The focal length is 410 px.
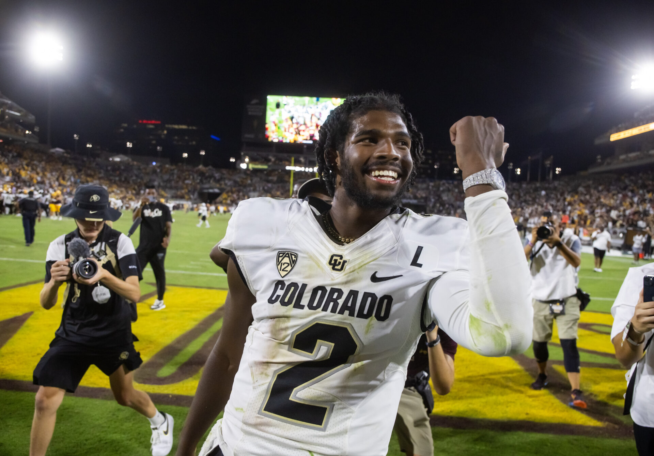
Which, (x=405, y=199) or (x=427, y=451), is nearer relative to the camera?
(x=427, y=451)

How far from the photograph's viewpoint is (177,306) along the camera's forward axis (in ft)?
22.9

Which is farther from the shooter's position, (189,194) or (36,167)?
(189,194)

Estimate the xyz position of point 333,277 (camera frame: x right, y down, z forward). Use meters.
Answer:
(0.02, 0.17, 1.37)

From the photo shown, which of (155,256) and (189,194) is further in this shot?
(189,194)

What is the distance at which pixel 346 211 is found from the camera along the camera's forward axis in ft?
5.21

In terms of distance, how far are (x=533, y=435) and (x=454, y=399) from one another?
0.79 meters

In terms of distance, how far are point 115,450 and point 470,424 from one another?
2.92 metres

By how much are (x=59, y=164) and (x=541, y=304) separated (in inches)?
1869

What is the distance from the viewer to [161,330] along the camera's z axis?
5727 mm

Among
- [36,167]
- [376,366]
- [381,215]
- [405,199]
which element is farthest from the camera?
[405,199]

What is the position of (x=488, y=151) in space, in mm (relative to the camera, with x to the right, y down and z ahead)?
(437, -207, 1114)

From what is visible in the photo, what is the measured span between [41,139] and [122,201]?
34.7 meters

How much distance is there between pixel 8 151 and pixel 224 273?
121 feet

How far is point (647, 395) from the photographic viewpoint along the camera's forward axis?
84.4 inches

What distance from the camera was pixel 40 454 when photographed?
261cm

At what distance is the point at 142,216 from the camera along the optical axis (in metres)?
6.76

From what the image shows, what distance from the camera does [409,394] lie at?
257cm

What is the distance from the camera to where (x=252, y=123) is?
40062mm

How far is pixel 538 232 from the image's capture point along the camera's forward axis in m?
4.66

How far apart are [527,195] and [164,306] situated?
1915 inches

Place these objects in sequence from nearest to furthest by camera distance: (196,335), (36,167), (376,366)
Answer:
1. (376,366)
2. (196,335)
3. (36,167)

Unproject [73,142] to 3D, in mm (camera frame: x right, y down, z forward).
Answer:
(-44486, -14928, 72438)
